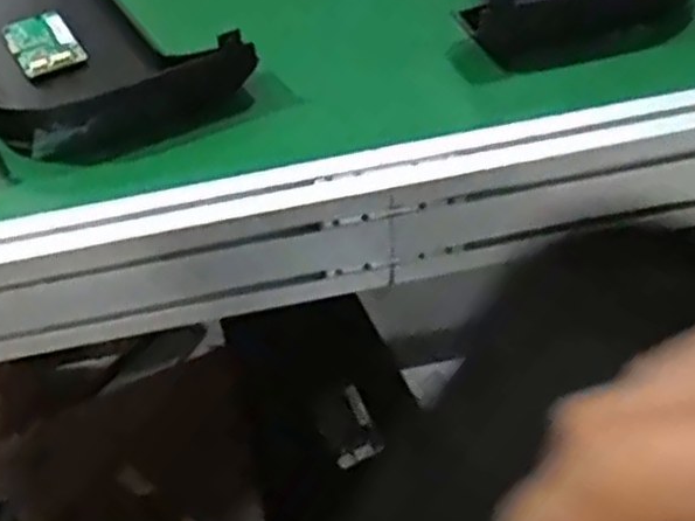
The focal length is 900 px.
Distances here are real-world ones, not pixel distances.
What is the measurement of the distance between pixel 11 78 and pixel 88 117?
144mm

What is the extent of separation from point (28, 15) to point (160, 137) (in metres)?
0.233

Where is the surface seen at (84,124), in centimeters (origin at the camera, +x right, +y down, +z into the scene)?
(-17.1, -8.8, 56.4)

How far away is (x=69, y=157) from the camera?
582 mm

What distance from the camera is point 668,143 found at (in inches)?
22.47

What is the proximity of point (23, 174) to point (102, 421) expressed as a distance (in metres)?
0.515

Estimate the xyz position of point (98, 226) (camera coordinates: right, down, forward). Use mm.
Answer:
(-154, -21, 536)

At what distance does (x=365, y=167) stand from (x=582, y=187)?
136 mm

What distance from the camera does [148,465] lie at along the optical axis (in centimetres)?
103.6

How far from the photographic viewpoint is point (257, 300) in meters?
0.584

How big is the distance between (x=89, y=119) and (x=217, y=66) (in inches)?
3.79

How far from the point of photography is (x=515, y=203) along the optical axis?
58.2 centimetres

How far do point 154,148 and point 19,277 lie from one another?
0.130 metres

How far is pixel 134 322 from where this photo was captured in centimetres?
57.8

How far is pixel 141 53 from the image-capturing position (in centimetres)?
66.9

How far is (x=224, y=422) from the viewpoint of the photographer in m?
1.015

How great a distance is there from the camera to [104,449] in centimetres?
103.0

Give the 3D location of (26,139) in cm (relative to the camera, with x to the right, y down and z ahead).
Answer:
(-21.3, -8.0, 57.3)
